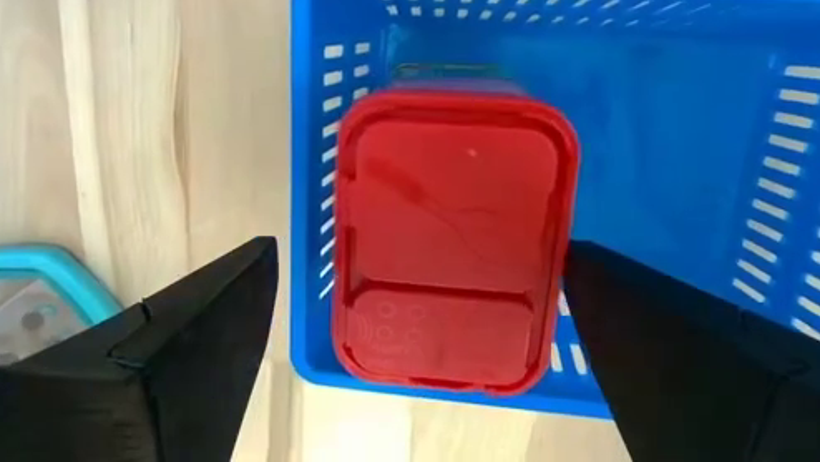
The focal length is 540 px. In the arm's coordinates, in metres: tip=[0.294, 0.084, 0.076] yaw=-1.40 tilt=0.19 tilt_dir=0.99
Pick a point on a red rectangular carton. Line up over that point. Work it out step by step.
Red rectangular carton: pixel (453, 243)
Going straight down, the gripper lands at: (419, 261)
Gap right in the picture ≈ 0.007 m
Gap up in the picture ≈ 0.005 m
Picture right, in the arm's axes = (cos(yaw), sin(yaw)) = (cos(-1.40), sin(-1.40)) = (0.170, -0.985)
Picture up, in the arm's axes = (-sin(yaw), cos(yaw)) = (0.985, 0.170)
Move = gap right · picture right + gap up · picture up = 0.007 · (0.170, -0.985) + 0.005 · (0.985, 0.170) = (0.006, -0.006) m
Target = tip + move = (0.294, 0.084) + (0.006, -0.006) = (0.300, 0.078) m
Length of the move = √(0.006² + (-0.006)²) = 0.008 m
Lined up to begin with (within 0.02 m)? 0.008 < 0.02, so yes
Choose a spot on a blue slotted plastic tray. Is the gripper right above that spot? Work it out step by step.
Blue slotted plastic tray: pixel (699, 115)
Going straight down, the gripper lands at: (419, 261)
Gap right in the picture ≈ 0.086 m
Gap up in the picture ≈ 0.022 m
Picture right, in the arm's axes = (cos(yaw), sin(yaw)) = (cos(-1.40), sin(-1.40)) = (0.170, -0.985)
Picture up, in the arm's axes = (-sin(yaw), cos(yaw)) = (0.985, 0.170)
Move = gap right · picture right + gap up · picture up = 0.086 · (0.170, -0.985) + 0.022 · (0.985, 0.170) = (0.036, -0.081) m
Target = tip + move = (0.294, 0.084) + (0.036, -0.081) = (0.330, 0.003) m
Length of the move = √(0.036² + (-0.081)²) = 0.089 m
Lined up (within 0.02 m)? 0.089 ≥ 0.02, so no
